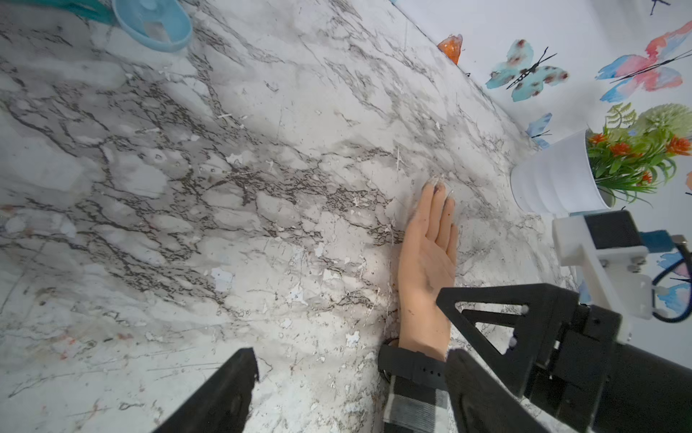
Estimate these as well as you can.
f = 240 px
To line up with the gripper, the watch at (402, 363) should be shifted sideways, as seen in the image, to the left.
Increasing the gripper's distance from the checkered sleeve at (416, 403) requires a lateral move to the left.
